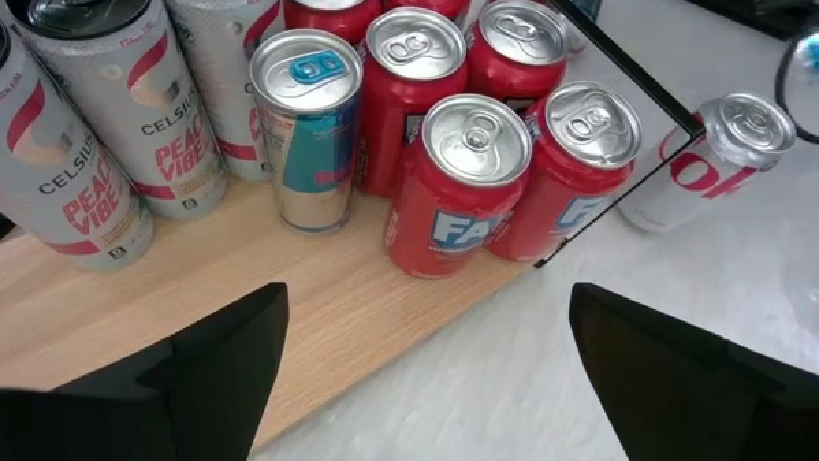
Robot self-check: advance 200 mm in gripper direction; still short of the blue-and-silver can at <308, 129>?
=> No
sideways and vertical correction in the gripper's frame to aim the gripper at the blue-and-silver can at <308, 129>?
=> 0.046 m to the left, 0.026 m up
